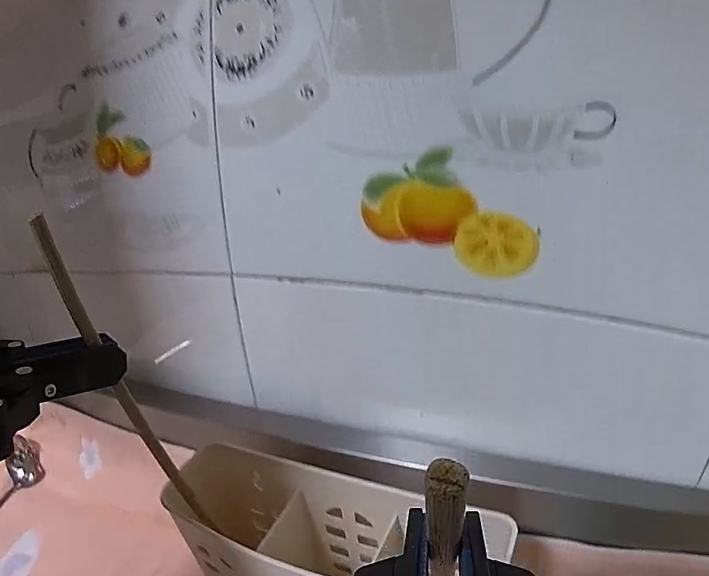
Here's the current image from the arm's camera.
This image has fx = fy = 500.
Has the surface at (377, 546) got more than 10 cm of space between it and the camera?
yep
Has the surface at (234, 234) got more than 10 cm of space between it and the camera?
yep
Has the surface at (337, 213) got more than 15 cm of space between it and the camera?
yep
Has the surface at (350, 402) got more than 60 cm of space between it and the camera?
nope
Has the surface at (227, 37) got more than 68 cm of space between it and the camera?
nope
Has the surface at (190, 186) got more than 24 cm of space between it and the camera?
yep
